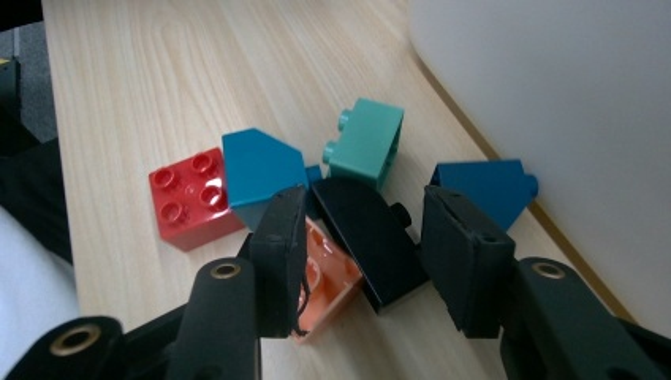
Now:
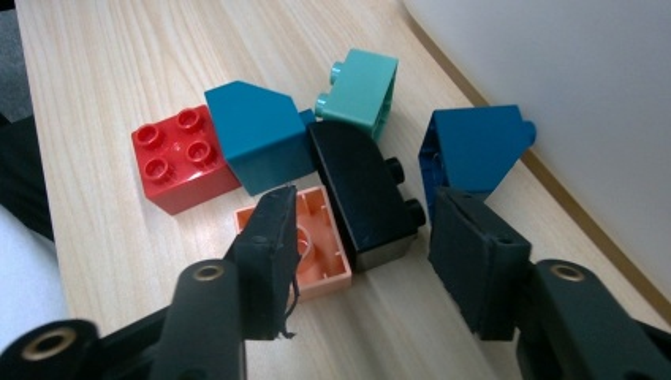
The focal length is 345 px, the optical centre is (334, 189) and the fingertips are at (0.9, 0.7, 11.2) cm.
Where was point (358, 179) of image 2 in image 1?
[363, 232]
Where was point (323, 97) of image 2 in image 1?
[331, 145]
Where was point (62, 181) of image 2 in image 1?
[83, 214]
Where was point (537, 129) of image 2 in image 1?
[539, 181]
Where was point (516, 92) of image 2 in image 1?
[520, 143]
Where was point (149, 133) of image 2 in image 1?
[165, 175]
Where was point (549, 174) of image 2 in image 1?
[553, 225]
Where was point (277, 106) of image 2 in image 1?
[287, 158]
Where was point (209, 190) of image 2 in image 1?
[220, 230]
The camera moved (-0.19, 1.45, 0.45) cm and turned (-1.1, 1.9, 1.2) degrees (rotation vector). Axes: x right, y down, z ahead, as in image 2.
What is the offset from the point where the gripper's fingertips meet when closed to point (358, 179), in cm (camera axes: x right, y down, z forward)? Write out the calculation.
Same point in image 1: (363, 232)
Lens distortion: small
Without the rotation = (363, 232) rotated by (1.1, -1.9, -1.2) degrees = (352, 225)
Disparity in y = 225 − 179 = 46 px
Pixels from centre = 225 − 189 = 36 px
Depth = (focal length × move down − pixels from centre × move ahead) ÷ disparity = (345 × 1.45 − 36 × 0.45) ÷ 46 = (500.25 − 16.2) ÷ 46 = 484.05 ÷ 46 = 10.5 cm
Right of the camera = (x − centre x) × depth ÷ focal length = (358 − 334) × 10.5 ÷ 345 = 0.7 cm
Down from the camera = (y − centre y) × depth ÷ focal length = (179 − 189) × 10.5 ÷ 345 = -0.3 cm
From the fingertips = (right, down, depth) − fingertips = (0.7, -0.3, 10.5) − (0.9, 0.7, 11.2) = (-0.2, -1.0, -0.7) cm
Would the fingertips close on that exact spot? maybe
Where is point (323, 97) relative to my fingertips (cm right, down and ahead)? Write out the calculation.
Same point in image 1: (331, 145)
Lens distortion: small
Without the rotation = (331, 145) rotated by (1.1, -1.9, -1.2) degrees = (319, 138)
Disparity in y = 138 − 97 = 41 px
Pixels from centre = 138 − 189 = -51 px
Depth = (focal length × move down − pixels from centre × move ahead) ÷ disparity = (345 × 1.45 − (-51) × 0.45) ÷ 41 = (500.25 − (-22.95)) ÷ 41 = 523.2 ÷ 41 = 12.8 cm
Right of the camera = (x − centre x) × depth ÷ focal length = (323 − 334) × 12.8 ÷ 345 = -0.4 cm
Down from the camera = (y − centre y) × depth ÷ focal length = (97 − 189) × 12.8 ÷ 345 = -3.4 cm
From the fingertips = (right, down, depth) − fingertips = (-0.4, -3.4, 12.8) − (0.9, 0.7, 11.2) = (-1.3, -4.1, 1.6) cm
Would the fingertips close on that exact spot? no
